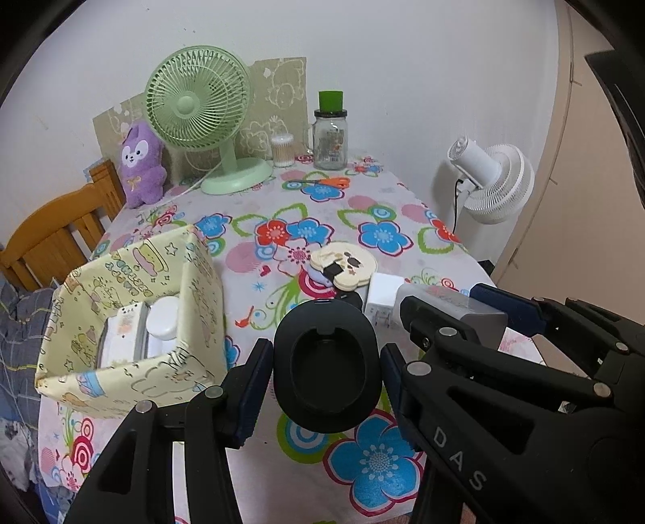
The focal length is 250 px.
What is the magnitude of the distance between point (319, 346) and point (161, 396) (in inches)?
5.29

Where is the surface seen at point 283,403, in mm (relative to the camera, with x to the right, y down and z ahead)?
(-19, 55, 102)

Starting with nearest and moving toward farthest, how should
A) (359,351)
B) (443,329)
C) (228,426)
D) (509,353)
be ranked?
(228,426) → (443,329) → (359,351) → (509,353)

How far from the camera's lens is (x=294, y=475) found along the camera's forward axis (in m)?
0.155

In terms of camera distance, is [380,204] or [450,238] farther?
[380,204]

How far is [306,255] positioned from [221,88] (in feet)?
1.036

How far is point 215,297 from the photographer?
23.9 cm

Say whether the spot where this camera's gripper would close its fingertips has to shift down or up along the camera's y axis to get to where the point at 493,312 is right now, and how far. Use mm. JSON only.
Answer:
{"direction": "up", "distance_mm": 19}

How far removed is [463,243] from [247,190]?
1046mm

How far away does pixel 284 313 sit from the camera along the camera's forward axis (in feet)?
0.876

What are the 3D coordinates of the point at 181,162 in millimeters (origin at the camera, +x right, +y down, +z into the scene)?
(-387, -321, 531)

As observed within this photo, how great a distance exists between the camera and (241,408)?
0.069 m

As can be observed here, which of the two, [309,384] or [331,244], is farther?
[331,244]

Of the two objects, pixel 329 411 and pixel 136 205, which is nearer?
pixel 329 411

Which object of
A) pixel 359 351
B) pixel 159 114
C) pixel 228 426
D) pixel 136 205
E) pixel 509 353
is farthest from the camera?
pixel 136 205

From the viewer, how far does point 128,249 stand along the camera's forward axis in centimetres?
20.5

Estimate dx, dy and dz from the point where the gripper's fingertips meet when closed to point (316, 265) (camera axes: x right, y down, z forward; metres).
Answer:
(-0.010, -0.053, 0.158)

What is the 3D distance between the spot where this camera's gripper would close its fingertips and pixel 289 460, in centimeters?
12.1

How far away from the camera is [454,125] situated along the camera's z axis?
2.020 feet

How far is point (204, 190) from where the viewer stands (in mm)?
484

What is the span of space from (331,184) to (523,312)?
439mm

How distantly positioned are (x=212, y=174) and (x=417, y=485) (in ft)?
2.134

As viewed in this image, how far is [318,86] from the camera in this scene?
483 mm

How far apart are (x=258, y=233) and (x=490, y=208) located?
625 mm

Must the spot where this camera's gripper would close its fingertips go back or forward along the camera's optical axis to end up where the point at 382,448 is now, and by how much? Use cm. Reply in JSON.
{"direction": "forward", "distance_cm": 4.0}

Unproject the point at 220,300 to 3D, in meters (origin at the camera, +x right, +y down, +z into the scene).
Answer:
(-0.114, 0.021, 0.256)

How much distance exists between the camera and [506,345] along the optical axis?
227mm
